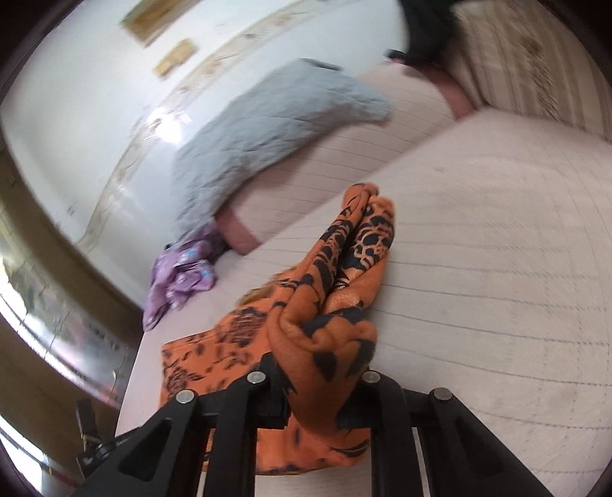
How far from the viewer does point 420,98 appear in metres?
0.406

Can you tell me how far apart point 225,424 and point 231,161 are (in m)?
0.508

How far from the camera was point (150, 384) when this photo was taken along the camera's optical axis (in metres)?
0.425

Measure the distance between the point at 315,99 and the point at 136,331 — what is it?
1289 mm

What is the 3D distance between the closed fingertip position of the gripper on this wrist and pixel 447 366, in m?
0.120

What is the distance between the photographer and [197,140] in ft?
1.902

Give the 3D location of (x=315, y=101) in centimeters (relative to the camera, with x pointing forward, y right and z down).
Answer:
(39.4, 1.1, -34.3)

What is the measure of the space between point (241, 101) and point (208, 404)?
71.7 cm

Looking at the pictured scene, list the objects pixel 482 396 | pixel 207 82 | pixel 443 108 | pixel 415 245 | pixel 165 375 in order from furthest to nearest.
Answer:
1. pixel 207 82
2. pixel 443 108
3. pixel 165 375
4. pixel 415 245
5. pixel 482 396

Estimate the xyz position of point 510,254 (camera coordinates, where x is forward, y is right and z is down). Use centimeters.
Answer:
(17.1, 20.0, -1.5)

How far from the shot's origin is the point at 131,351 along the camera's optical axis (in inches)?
34.82

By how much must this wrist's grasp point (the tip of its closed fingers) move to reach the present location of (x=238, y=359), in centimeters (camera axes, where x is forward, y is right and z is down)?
(13.2, -8.7, 7.3)

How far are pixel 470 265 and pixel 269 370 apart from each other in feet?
0.710

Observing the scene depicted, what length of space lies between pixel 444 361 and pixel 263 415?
0.160m

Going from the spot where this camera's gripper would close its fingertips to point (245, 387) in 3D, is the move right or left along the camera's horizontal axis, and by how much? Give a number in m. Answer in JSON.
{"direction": "left", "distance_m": 0.023}

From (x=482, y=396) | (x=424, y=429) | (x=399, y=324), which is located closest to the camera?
(x=424, y=429)

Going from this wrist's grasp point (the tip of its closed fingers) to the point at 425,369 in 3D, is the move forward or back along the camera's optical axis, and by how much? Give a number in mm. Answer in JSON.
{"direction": "forward", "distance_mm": 36}

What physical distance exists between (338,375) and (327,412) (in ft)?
0.054

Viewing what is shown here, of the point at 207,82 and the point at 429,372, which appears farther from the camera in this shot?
the point at 207,82

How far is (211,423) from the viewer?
0.063 metres

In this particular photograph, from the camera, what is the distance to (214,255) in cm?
65.1

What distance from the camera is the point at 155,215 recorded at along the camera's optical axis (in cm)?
84.4

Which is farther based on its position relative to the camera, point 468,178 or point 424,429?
point 468,178

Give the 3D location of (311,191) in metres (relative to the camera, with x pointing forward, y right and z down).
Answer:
(0.531, 0.003, -0.181)

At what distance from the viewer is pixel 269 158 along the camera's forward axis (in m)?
0.455

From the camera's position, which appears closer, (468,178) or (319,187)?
(468,178)

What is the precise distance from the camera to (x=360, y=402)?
71 mm
